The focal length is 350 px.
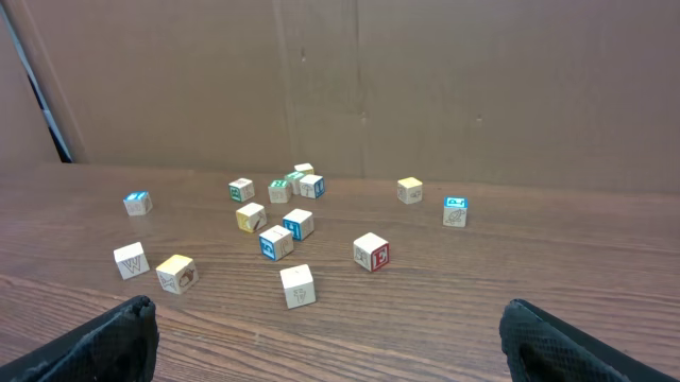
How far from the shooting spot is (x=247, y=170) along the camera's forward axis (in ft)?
2.46

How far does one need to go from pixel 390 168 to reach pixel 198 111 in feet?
1.39

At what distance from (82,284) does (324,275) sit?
0.30m

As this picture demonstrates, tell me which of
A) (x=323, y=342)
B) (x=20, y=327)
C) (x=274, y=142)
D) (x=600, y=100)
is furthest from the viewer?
(x=274, y=142)

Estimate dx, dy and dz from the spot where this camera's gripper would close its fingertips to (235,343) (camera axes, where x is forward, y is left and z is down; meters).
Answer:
(0.229, 0.096, 0.110)

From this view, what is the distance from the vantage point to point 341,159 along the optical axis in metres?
0.66

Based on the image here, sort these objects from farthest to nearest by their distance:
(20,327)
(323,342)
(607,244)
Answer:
(607,244) > (20,327) > (323,342)

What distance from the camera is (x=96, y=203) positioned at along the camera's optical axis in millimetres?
646

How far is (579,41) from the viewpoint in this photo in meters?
0.47

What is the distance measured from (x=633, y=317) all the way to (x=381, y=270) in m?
0.24

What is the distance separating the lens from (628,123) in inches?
19.54

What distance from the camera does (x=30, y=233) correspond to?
554 millimetres

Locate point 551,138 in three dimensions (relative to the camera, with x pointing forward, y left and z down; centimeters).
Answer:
(53.6, -33.7, -8.0)

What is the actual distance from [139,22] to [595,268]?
0.86m

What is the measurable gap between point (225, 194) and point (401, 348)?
0.44 m

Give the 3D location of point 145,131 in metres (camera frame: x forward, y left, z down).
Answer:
(0.815, 0.457, -0.140)

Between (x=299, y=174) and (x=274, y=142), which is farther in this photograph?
(x=274, y=142)

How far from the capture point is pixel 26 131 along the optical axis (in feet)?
2.98

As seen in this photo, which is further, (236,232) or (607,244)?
(236,232)

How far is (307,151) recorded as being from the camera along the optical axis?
67.9cm

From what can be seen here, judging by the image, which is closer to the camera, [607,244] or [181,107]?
[607,244]

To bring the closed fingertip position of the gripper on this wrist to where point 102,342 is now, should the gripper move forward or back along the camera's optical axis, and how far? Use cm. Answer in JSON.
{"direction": "back", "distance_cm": 2.3}

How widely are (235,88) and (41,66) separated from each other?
0.56 m

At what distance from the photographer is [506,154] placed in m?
0.57

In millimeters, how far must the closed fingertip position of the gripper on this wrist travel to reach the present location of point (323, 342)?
247

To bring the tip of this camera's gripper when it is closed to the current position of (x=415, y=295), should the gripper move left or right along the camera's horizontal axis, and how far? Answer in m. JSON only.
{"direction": "right", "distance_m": 0.083}

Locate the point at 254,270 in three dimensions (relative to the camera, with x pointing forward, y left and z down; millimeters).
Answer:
(424, 102, 99)
